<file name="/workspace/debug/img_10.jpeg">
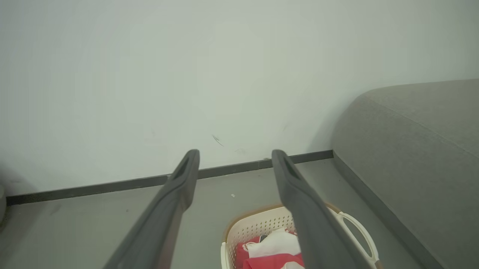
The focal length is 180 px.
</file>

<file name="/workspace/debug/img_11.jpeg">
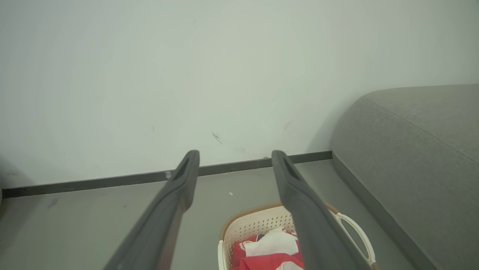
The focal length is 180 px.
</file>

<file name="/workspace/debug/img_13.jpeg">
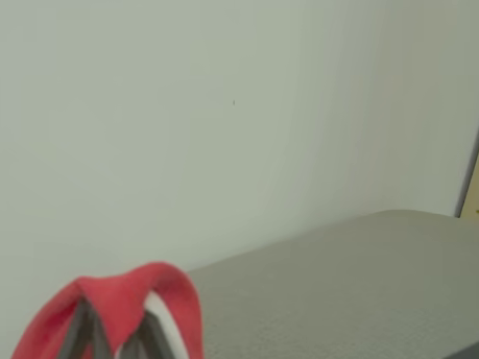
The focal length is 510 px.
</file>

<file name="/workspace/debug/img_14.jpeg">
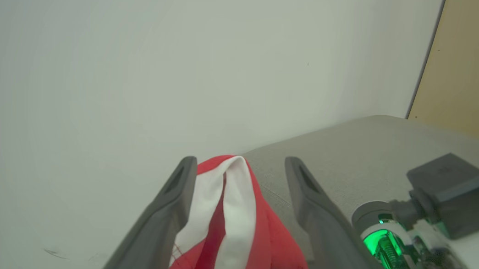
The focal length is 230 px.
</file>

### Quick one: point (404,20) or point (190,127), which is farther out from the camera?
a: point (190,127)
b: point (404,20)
b

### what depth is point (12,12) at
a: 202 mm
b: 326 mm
b

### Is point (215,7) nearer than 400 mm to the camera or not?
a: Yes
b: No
b

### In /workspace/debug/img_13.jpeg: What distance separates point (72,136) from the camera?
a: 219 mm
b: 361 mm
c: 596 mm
c

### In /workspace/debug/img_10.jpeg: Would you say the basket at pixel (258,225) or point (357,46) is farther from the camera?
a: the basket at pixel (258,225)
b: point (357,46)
b

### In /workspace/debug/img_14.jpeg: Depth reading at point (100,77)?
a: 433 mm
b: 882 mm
a

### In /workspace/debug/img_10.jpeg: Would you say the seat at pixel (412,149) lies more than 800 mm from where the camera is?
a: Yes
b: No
b

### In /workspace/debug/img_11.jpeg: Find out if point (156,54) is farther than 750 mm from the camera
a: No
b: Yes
a

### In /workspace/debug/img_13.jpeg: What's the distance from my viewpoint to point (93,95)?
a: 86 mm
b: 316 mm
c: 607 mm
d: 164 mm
c

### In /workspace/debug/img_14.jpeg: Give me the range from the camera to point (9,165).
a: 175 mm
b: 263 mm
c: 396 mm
c

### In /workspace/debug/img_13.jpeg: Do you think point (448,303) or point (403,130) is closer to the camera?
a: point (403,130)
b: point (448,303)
b

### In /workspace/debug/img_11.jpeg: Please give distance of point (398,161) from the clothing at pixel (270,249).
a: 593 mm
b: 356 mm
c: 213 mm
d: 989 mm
b

